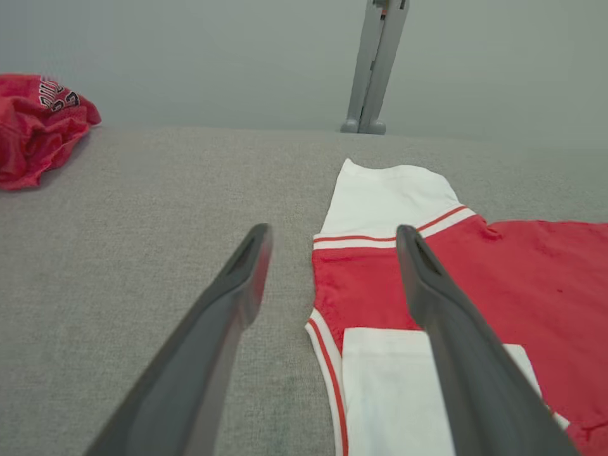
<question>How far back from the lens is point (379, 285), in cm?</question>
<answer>24.2 centimeters from the camera.</answer>
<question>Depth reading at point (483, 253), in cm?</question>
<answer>Close to 26.8 centimeters.</answer>
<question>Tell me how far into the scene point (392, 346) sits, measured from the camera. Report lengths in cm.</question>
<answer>About 20.9 centimeters from the camera.</answer>
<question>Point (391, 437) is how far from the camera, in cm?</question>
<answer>Estimated at 18.0 centimeters.</answer>
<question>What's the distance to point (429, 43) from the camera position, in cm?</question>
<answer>About 58.8 centimeters from the camera.</answer>
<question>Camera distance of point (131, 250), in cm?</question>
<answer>25.6 centimeters.</answer>
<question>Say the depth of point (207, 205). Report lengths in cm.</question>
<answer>I'd say 29.2 centimeters.</answer>
